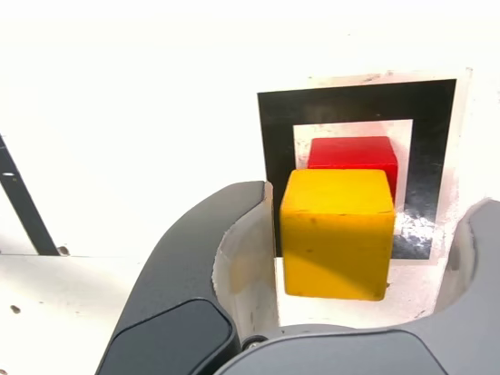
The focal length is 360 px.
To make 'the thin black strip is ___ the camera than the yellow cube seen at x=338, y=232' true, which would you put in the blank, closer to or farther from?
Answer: Farther from.
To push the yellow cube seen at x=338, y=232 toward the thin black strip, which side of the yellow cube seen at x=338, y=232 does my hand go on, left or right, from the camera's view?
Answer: Right.
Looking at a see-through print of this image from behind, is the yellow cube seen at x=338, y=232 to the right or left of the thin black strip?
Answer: Left.
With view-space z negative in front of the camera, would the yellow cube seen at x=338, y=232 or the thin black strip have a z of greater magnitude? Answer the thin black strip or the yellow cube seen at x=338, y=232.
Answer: The thin black strip.
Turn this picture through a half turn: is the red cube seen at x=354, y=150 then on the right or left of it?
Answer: Left.
